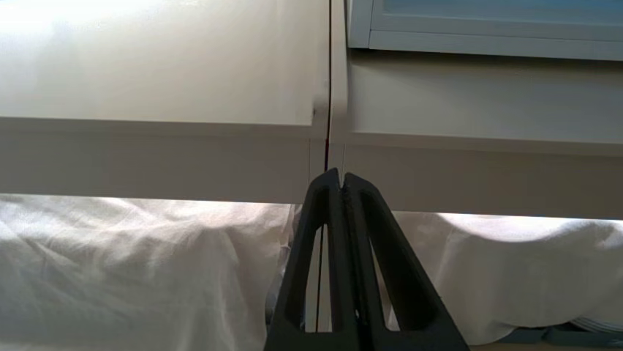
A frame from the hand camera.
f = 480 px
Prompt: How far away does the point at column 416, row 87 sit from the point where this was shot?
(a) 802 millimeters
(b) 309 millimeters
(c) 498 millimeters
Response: c

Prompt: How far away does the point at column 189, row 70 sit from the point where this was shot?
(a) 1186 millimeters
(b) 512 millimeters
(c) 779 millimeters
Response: b

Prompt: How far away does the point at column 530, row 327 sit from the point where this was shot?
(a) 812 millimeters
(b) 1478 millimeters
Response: a

